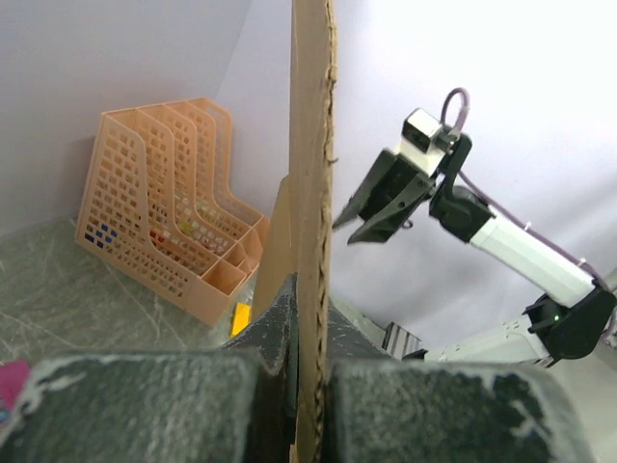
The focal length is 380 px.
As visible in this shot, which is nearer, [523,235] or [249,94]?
[523,235]

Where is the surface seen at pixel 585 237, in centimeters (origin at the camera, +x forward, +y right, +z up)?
(81.3, 60.5, -0.8)

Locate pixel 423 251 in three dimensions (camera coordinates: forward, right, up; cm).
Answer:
(92.6, 28.5, -4.2)

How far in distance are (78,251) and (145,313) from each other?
183mm

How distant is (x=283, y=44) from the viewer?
87.2 cm

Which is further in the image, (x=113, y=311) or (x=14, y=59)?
(x=113, y=311)

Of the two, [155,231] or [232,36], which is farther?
[232,36]

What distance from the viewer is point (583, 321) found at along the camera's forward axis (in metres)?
0.53

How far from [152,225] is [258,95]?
16.30 inches

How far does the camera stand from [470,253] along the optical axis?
35.06 inches

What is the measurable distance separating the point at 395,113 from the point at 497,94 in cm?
20.9

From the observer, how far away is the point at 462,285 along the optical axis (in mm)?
924

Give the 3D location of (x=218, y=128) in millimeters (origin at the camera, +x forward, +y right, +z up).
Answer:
(893, -212, 250)

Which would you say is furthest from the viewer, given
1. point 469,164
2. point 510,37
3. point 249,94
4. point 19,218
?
point 249,94

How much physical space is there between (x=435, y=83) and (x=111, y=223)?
2.325 ft

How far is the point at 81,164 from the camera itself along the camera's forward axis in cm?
73.0

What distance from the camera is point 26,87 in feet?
1.79

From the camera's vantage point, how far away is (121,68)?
0.67 meters

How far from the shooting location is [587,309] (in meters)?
0.52

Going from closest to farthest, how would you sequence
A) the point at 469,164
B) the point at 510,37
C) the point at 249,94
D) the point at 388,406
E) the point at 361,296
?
the point at 388,406
the point at 510,37
the point at 469,164
the point at 249,94
the point at 361,296

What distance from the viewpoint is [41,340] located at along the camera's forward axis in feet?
1.81

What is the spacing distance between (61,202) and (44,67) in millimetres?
284

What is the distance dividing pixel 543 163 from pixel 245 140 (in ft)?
2.28
